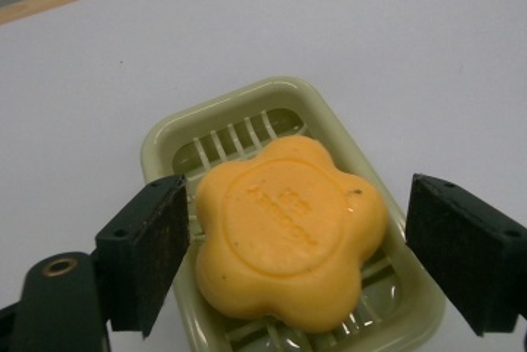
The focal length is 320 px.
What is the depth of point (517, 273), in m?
0.064
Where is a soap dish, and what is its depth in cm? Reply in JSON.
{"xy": [218, 132], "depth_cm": 15.4}
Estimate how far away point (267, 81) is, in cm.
15.1
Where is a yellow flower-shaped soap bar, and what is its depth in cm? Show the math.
Location: (292, 214)
Edge pixels: (197, 213), (377, 247)
Size in pixels = sqrt((377 - 197)**2 + (247 - 213)**2) = 183 px
True size ~ 5.7 cm
Depth = focal length * true size / size in pixels = 320 * 5.7 / 183 = 10.0 cm
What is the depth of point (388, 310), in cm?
11.2
